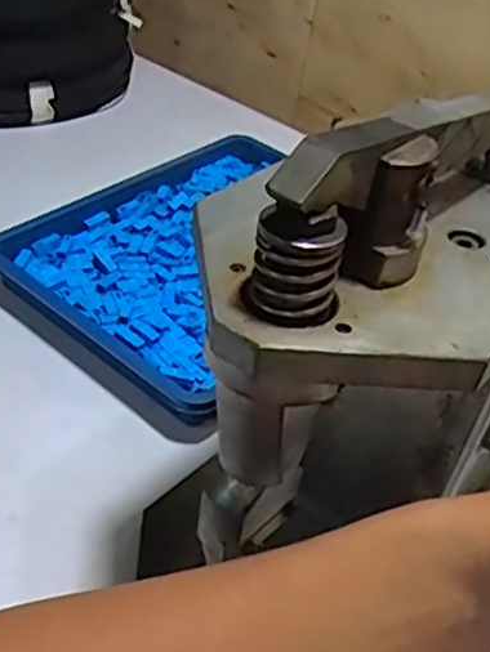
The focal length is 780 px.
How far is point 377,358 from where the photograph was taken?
264 mm

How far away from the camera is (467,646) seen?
0.818 ft

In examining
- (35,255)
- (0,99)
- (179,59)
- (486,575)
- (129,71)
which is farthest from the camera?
(179,59)

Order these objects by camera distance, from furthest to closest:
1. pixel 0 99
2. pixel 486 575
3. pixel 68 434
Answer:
pixel 0 99 → pixel 68 434 → pixel 486 575

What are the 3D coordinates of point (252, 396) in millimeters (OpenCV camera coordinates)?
(2, 25, 276)

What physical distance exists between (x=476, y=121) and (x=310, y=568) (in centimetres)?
18.5

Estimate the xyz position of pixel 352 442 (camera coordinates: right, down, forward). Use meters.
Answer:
(0.057, 0.062, 0.412)

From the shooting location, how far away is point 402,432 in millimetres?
392

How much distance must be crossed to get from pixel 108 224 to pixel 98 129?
24.7 centimetres

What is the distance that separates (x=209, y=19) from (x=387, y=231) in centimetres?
86.0

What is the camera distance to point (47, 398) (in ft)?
1.713

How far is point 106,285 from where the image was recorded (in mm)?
606

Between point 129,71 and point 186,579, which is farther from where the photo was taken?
point 129,71

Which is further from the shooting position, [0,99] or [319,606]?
[0,99]

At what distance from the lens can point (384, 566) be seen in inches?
9.83

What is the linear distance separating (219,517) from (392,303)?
0.396 feet

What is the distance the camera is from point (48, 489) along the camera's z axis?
18.40 inches

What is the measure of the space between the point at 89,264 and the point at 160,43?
1.865 feet

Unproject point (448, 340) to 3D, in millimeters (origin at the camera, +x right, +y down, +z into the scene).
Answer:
(70, 5, 271)

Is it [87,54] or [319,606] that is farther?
[87,54]

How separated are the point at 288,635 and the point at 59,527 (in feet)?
0.758

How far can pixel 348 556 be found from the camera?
10.15 inches

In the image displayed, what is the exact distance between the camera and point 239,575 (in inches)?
10.71
